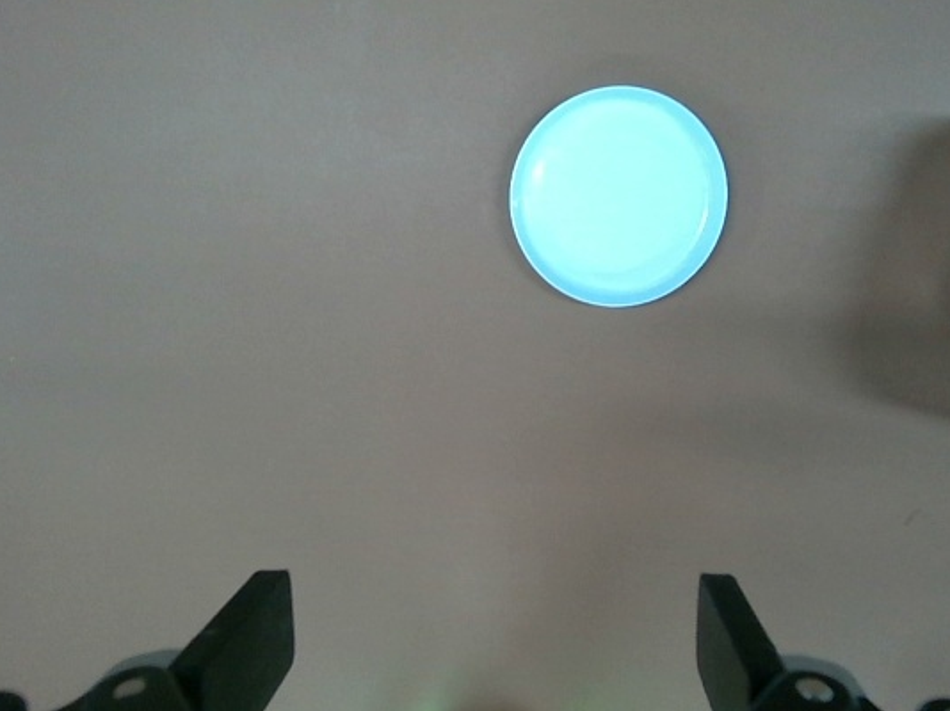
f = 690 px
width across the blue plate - 186mm
